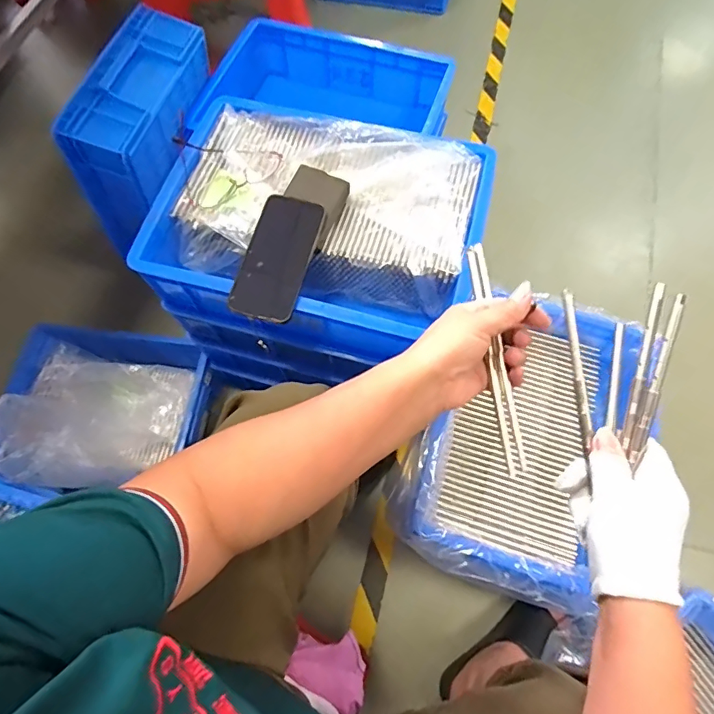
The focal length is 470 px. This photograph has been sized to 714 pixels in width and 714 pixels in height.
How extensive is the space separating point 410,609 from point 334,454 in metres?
0.581

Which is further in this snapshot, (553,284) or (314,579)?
(553,284)

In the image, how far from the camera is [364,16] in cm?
139.3

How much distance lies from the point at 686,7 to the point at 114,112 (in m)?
1.617

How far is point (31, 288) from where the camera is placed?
1.147 meters

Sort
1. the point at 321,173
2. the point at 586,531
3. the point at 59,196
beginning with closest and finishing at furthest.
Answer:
the point at 586,531 < the point at 321,173 < the point at 59,196

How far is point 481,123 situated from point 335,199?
0.812 meters

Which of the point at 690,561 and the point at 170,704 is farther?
the point at 690,561

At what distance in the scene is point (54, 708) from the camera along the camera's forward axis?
17.0 centimetres

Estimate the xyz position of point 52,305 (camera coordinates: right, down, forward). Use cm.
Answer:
(-77.6, -13.0, 117.3)

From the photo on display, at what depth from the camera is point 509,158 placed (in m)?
1.153

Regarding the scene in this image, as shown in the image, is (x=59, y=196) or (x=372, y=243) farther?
(x=59, y=196)

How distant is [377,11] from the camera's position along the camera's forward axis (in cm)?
138.5

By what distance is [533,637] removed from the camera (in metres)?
0.683

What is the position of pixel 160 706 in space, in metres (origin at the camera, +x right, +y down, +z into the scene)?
(-0.089, 0.159, 0.209)

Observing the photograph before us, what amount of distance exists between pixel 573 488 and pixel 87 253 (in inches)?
45.49

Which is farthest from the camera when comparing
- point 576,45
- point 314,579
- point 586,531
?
point 576,45

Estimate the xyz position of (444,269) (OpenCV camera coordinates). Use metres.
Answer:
(0.106, -0.105, 0.568)

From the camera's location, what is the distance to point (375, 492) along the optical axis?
2.804 feet

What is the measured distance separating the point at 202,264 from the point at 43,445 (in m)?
0.331

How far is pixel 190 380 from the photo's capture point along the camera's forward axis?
832 millimetres

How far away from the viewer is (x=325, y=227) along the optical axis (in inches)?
22.77

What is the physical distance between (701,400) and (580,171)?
0.586 metres
